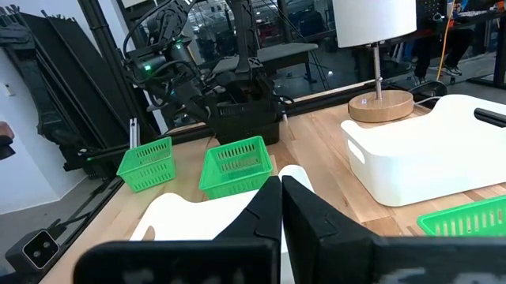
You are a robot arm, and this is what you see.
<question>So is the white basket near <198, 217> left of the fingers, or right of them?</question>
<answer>I'm going with left.</answer>
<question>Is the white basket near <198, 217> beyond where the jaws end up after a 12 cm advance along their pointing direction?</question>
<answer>yes</answer>
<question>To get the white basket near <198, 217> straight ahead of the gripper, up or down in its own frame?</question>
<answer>Move down.</answer>
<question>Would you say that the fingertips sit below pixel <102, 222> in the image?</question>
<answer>No.</answer>
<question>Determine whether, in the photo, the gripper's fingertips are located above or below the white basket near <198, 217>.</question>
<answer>The gripper's fingertips appear above the white basket near <198, 217> in the photo.</answer>
